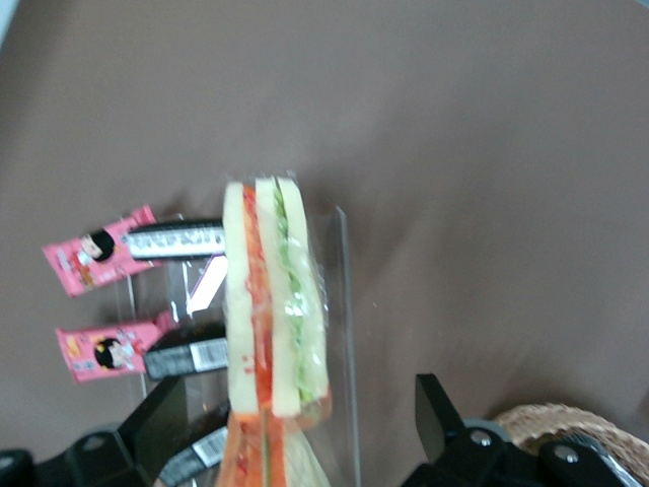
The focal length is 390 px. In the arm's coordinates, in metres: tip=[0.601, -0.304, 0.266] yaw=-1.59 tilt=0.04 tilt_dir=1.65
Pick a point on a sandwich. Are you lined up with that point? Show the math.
Sandwich: pixel (275, 294)
Going straight down, the gripper lands at: (315, 331)
Gap right in the image ≈ -0.022 m
Gap up in the image ≈ 0.019 m
Image right, in the arm's axes = (cos(yaw), sin(yaw)) = (cos(-1.59), sin(-1.59)) = (-0.019, -1.000)
Image up, in the arm's axes = (-sin(yaw), cos(yaw)) = (1.000, -0.019)
Move = gap right × image right + gap up × image up = -0.022 × (-0.019, -1.000) + 0.019 × (1.000, -0.019) = (0.019, 0.022) m
Target = tip + move = (0.601, -0.304) + (0.019, 0.022) = (0.620, -0.282) m
Distance to move = √(0.019² + 0.022²) = 0.029 m
Lined up (within 0.02 m)? 0.029 ≥ 0.02, so no
